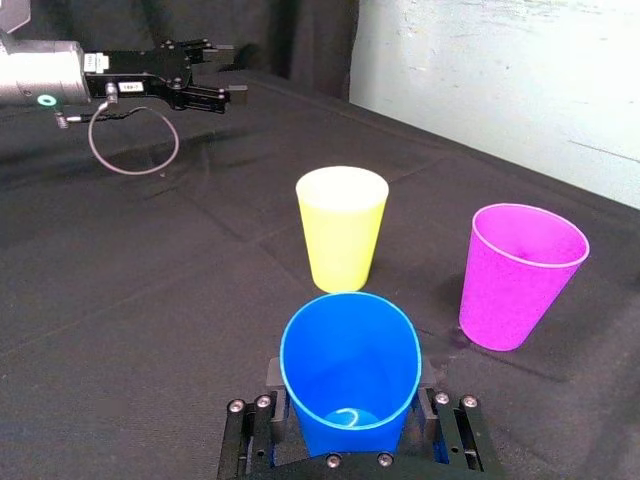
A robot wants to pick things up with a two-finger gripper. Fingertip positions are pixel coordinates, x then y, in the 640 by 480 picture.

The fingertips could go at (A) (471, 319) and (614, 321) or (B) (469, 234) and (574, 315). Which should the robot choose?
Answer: B

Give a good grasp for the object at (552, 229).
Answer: [[448, 247], [590, 293]]

